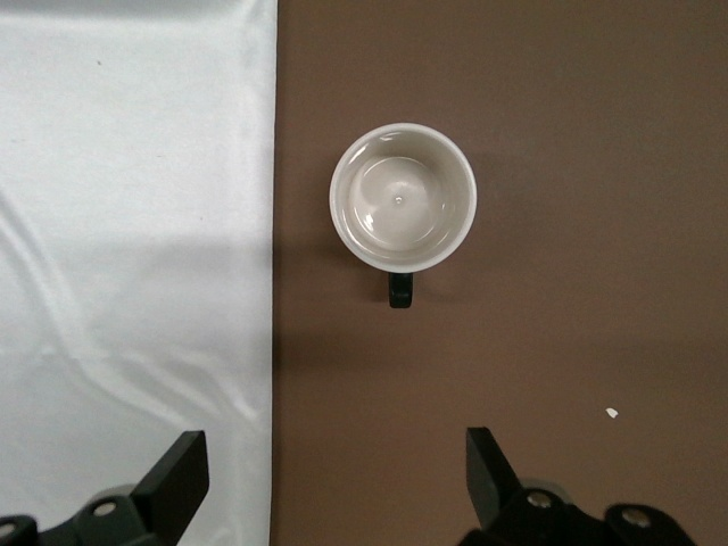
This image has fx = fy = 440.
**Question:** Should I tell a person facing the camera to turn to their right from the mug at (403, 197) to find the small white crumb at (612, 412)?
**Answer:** no

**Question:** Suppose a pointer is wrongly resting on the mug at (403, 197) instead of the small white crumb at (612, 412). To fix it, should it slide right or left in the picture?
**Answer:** right

